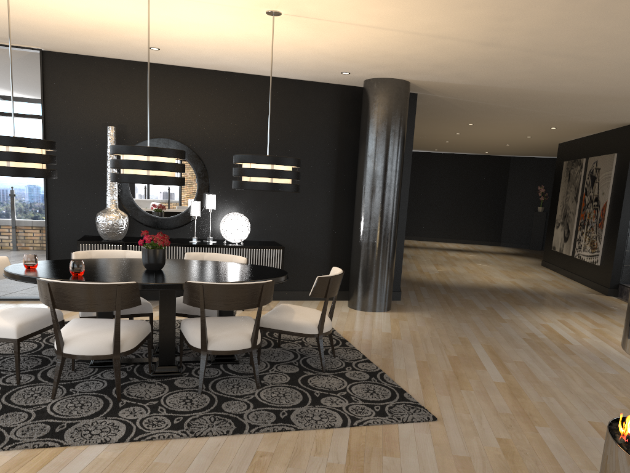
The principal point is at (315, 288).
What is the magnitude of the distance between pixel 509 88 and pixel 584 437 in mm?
4450

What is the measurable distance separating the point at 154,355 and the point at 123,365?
31 centimetres

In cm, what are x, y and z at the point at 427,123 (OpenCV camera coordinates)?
(206, -303, 997)

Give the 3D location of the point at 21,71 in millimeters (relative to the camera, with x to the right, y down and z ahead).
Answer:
(-3126, -2316, 5791)

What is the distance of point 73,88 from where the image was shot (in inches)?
235

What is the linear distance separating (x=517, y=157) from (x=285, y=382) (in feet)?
47.9

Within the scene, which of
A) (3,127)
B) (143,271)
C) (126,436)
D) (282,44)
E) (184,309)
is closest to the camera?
(126,436)

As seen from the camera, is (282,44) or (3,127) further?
(3,127)

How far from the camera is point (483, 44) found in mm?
4606

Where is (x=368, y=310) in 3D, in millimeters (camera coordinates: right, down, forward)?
(655, 264, 6682)

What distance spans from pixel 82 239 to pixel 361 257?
3.18 metres

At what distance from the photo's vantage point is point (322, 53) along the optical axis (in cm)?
523

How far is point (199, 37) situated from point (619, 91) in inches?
184

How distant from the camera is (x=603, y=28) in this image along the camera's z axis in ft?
13.1

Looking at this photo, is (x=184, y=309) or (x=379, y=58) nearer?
(x=184, y=309)

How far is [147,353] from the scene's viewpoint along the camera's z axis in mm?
4554

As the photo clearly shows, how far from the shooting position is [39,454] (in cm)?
286

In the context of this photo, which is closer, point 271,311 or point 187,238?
point 271,311

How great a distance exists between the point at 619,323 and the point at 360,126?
409cm

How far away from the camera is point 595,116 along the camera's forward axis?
805cm

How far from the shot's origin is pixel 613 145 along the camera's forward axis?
915 cm

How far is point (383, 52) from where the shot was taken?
5049 millimetres

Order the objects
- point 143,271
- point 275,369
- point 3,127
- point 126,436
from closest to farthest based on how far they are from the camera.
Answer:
point 126,436
point 143,271
point 275,369
point 3,127
